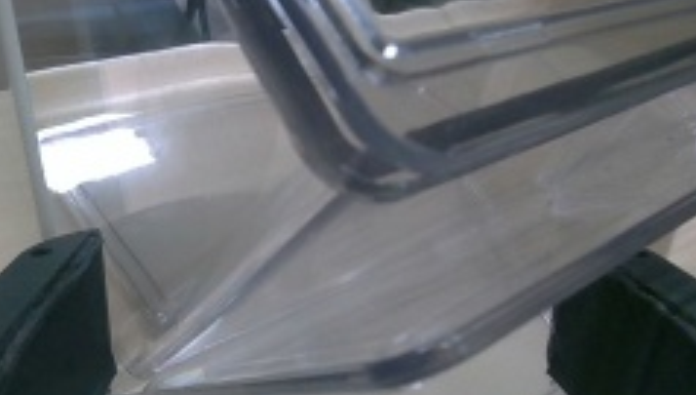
- Let me know the depth of pixel [679, 337].
Options: 166 millimeters | 78 millimeters | 37 millimeters
- 78 millimeters
- pixel [13, 364] further than 40 millimeters from cam
Options: No | Yes
- Yes
- camera distance: pixel [434, 393] less than pixel [603, 390]?
Options: No | Yes
- No
- How far is pixel [21, 393] from me, looking through this camera?
Options: 65 millimeters | 31 millimeters
- 65 millimeters
- What distance separates pixel [51, 258] from the camera?
Options: 58 millimeters | 83 millimeters | 120 millimeters
- 83 millimeters
